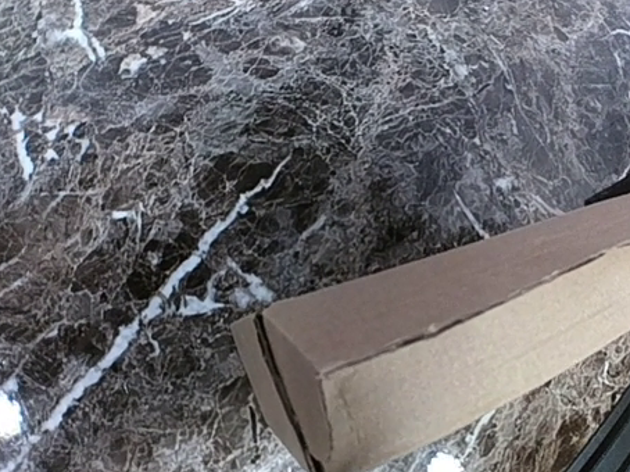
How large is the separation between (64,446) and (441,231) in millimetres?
218

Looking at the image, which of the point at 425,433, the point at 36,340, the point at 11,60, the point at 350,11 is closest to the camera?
the point at 425,433

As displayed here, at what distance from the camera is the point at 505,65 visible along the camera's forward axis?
305 mm

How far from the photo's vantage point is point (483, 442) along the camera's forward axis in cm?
22.8

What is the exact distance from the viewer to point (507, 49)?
31.0 centimetres

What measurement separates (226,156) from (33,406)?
0.15 meters

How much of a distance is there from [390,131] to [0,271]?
214mm

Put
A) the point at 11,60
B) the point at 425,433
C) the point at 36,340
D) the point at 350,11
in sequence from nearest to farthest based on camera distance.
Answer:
the point at 425,433, the point at 36,340, the point at 11,60, the point at 350,11

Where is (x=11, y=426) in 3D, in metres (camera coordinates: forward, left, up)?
(0.171, 0.136, -0.082)

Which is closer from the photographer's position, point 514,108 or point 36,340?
point 36,340

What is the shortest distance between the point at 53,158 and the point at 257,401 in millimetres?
150

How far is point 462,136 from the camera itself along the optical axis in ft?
0.90

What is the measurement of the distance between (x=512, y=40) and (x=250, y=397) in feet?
0.99

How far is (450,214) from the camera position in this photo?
0.846 ft

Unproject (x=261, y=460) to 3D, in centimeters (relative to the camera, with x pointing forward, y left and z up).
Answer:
(19.8, 2.5, -10.1)

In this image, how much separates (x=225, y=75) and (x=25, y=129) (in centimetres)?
10.8

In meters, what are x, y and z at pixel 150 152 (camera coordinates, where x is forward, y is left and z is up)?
(0.221, 0.080, 0.041)

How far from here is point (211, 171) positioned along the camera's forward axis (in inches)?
8.93

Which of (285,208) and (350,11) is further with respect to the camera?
(350,11)

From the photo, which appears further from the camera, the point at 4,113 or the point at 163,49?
the point at 163,49

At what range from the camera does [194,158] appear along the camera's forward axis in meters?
0.23

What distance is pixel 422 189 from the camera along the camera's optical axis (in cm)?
25.7

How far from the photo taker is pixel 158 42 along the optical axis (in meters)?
0.24
